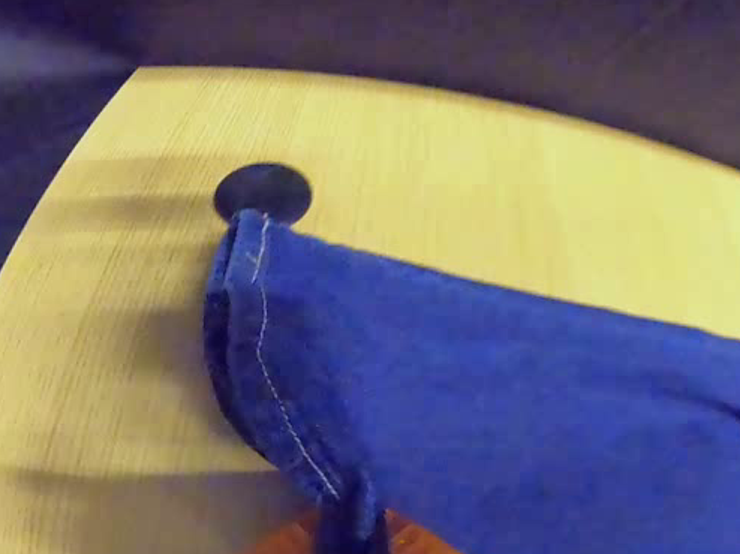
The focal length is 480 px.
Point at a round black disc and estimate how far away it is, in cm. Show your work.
Location: (262, 190)
Endpoints: (214, 193), (310, 193)
Size in pixels = 310 - 214 = 96 px
Physical size ≈ 5.7 cm
Depth = focal length * physical size / size in pixels = 480 * 5.7 / 96 = 28.5 cm
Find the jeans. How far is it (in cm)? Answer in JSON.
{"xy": [532, 427], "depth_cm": 21.2}
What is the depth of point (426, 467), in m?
0.20
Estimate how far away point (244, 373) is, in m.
0.20
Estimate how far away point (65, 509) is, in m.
0.18
